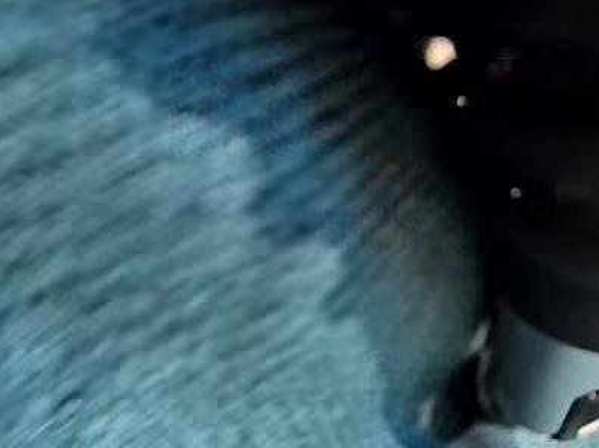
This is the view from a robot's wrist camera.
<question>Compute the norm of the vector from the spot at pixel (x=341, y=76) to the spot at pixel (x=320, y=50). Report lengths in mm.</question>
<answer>4</answer>
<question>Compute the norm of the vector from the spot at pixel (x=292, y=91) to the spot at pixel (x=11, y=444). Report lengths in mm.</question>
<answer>50</answer>
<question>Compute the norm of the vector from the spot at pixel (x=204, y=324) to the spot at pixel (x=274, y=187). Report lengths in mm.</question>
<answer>19</answer>
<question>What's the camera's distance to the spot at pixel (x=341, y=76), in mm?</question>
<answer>67</answer>
